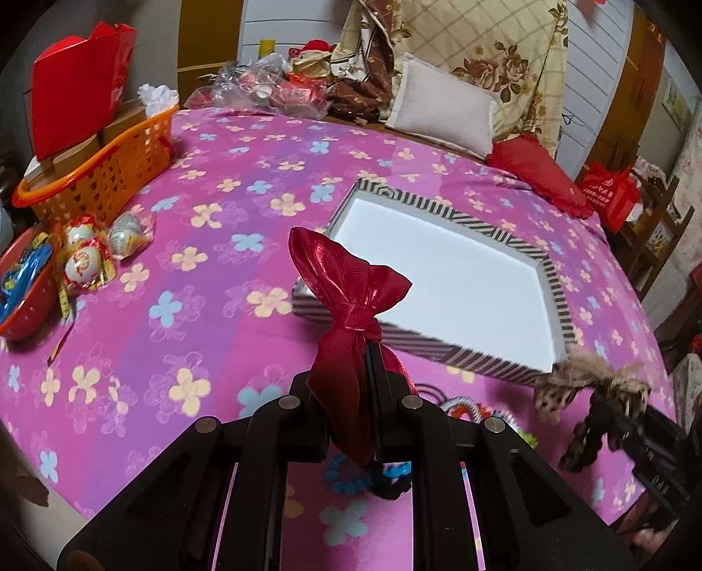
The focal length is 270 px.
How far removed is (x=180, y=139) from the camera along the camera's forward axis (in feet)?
1.466

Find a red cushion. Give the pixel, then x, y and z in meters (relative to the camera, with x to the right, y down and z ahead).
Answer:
(540, 176), at (0.623, -0.359, 0.655)

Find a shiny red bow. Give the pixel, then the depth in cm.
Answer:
[347,290], 12.9 cm

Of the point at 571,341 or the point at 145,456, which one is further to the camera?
the point at 571,341

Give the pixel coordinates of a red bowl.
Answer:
[22, 299]

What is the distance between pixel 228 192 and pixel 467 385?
0.400 metres

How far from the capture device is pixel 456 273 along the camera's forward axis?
1.066 ft

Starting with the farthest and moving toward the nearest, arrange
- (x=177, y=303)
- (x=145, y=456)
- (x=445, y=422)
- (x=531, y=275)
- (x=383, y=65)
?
(x=383, y=65) → (x=531, y=275) → (x=177, y=303) → (x=145, y=456) → (x=445, y=422)

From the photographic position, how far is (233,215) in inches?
12.58

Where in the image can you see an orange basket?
(101, 171)

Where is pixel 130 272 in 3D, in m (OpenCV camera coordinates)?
(-0.253, -0.017, 0.241)

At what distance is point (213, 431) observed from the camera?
0.062 metres

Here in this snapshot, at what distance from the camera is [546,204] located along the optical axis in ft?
2.003

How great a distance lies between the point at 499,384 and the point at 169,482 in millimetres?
284

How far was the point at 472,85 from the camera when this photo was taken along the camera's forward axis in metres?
0.778

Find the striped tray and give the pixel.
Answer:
(555, 281)

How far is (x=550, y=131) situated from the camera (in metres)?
0.749

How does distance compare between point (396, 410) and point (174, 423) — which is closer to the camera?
point (396, 410)

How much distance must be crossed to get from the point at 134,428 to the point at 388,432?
0.218 metres

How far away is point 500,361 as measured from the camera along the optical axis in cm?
21.1

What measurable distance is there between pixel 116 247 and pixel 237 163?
271 mm

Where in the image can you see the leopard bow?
(562,381)

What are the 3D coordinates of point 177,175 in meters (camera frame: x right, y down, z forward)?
(-0.297, -0.197, 0.377)
